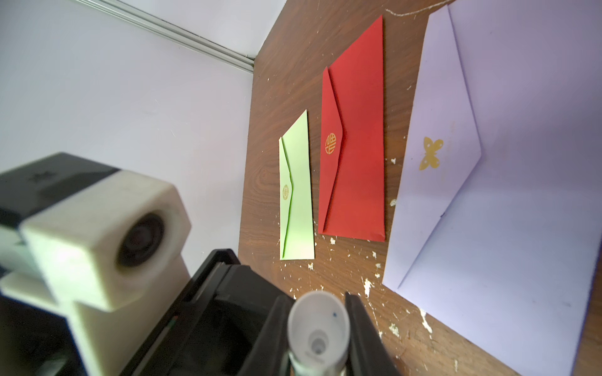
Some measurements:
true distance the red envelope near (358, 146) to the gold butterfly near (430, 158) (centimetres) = 9.8
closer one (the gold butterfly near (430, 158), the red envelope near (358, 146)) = gold butterfly
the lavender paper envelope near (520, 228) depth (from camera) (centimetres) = 12.9
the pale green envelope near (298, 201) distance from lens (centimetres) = 38.2
